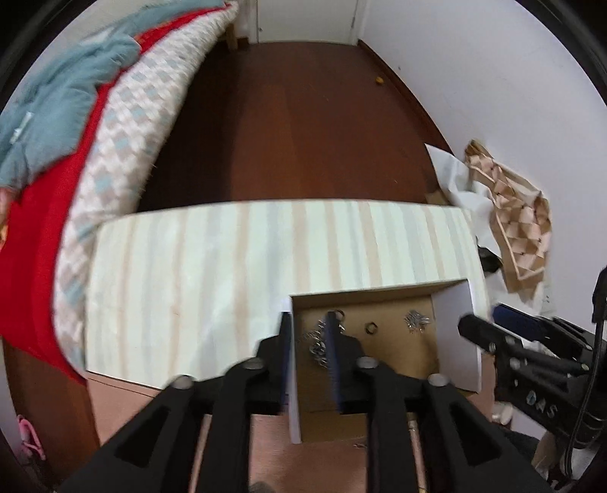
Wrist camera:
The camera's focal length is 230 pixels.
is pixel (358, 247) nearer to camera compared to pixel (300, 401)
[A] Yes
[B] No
B
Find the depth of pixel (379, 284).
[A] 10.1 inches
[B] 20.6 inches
A
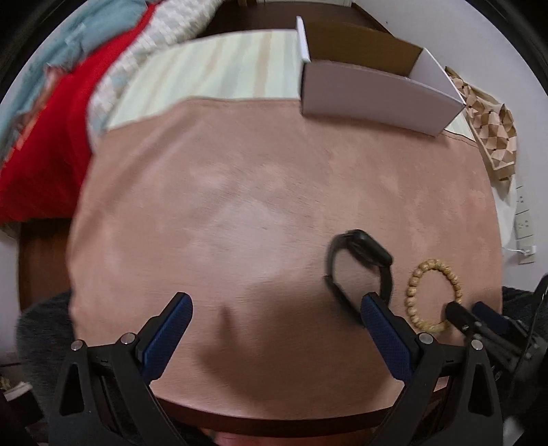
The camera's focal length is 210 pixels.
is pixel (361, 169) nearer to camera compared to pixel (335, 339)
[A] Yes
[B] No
B
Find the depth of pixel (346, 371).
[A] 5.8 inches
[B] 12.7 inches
A
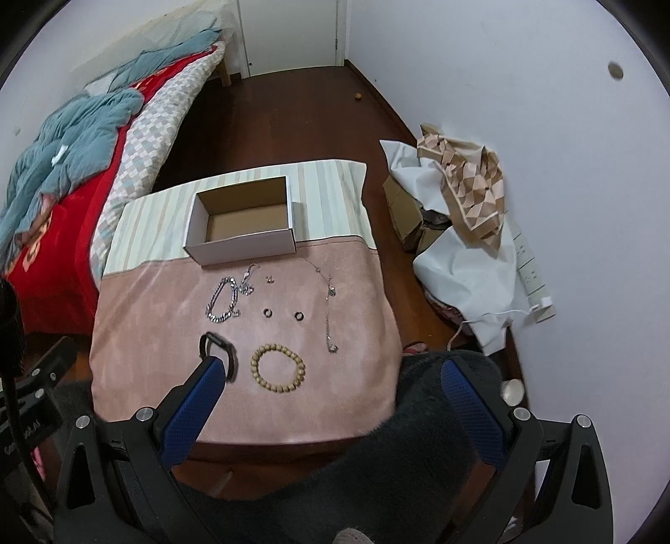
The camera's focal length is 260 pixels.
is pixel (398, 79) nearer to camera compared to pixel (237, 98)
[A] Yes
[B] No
A
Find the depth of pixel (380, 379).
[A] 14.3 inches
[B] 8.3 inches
A
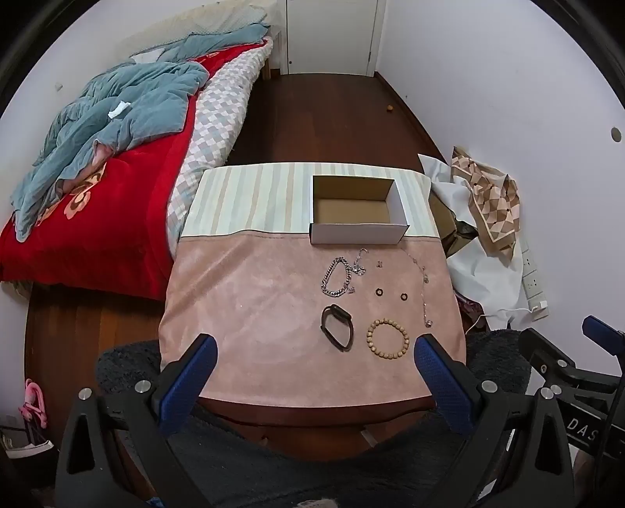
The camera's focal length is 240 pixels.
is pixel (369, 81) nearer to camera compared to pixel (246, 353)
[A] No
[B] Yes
A
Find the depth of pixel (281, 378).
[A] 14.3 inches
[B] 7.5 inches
A
